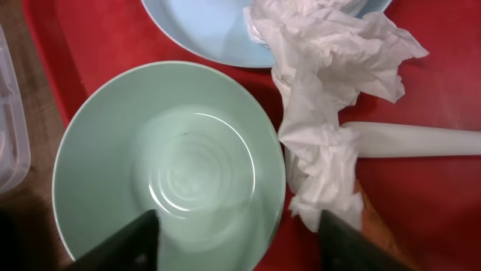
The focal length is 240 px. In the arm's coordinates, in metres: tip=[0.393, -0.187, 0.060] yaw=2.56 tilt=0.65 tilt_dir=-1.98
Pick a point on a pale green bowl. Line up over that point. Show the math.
Pale green bowl: at (169, 150)
Where the gripper would land: (251, 207)
Error right in the picture: about -0.056 m
Error up in the picture: about 0.036 m
Picture right, in the arm's axes = (cos(yaw), sin(yaw)) = (cos(2.56), sin(2.56)) = (-0.836, 0.549)
Picture up, in the arm's axes = (-sin(yaw), cos(yaw)) = (-0.549, -0.836)
Move = error right * picture right + error up * picture up = -0.056 * (-0.836, 0.549) + 0.036 * (-0.549, -0.836) = (0.027, -0.061) m
Goal = tip + move = (0.393, -0.187) + (0.027, -0.061) = (0.420, -0.248) m
Length of the move = sqrt(0.027^2 + (-0.061)^2) = 0.067 m
Lined up already (within 0.02 m)? 0.067 >= 0.02, so no
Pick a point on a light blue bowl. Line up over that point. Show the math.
Light blue bowl: at (203, 23)
Where the gripper would land: (251, 207)
Error right in the picture: about -0.034 m
Error up in the picture: about 0.127 m
Picture right, in the arm's axes = (cos(yaw), sin(yaw)) = (cos(2.56), sin(2.56)) = (-0.836, 0.549)
Picture up, in the arm's axes = (-sin(yaw), cos(yaw)) = (-0.549, -0.836)
Move = error right * picture right + error up * picture up = -0.034 * (-0.836, 0.549) + 0.127 * (-0.549, -0.836) = (-0.041, -0.125) m
Goal = tip + move = (0.393, -0.187) + (-0.041, -0.125) = (0.352, -0.312) m
Length of the move = sqrt((-0.041)^2 + (-0.125)^2) = 0.132 m
Lined up already (within 0.02 m)? 0.132 >= 0.02, so no
